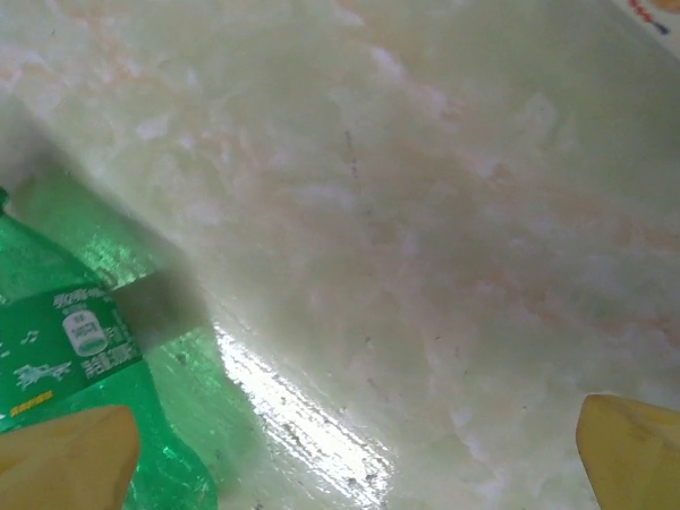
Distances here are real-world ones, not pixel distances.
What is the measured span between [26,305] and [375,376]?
11.7 cm

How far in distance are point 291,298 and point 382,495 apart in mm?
84

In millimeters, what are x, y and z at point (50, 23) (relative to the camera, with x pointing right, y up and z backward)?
(-113, 90, -171)

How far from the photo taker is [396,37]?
16.1cm

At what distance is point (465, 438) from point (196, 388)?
4.17 inches

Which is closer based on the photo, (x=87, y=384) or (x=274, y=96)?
(x=87, y=384)

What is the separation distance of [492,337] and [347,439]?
0.068 meters

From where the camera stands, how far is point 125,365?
0.143 metres

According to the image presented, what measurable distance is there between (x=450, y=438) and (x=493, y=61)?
0.141m

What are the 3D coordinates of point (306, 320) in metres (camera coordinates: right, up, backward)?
(-0.013, -0.025, -0.170)

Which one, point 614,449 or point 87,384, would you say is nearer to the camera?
point 614,449

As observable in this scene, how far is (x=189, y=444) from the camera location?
176mm

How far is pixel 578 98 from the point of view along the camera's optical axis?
15.7 centimetres

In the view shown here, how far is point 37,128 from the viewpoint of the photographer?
174 millimetres

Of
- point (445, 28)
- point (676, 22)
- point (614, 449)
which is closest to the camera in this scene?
point (614, 449)

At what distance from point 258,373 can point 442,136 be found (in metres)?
0.114

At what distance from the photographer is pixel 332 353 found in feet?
0.556

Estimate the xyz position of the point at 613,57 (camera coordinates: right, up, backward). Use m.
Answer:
(0.099, 0.071, -0.155)

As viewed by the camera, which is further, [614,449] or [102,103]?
[102,103]

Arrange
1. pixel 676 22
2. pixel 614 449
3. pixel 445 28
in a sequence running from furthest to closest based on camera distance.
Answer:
pixel 445 28 → pixel 676 22 → pixel 614 449

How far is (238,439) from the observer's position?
6.87 inches

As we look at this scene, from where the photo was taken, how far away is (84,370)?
13.2 cm

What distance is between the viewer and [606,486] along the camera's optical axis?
8.3 centimetres
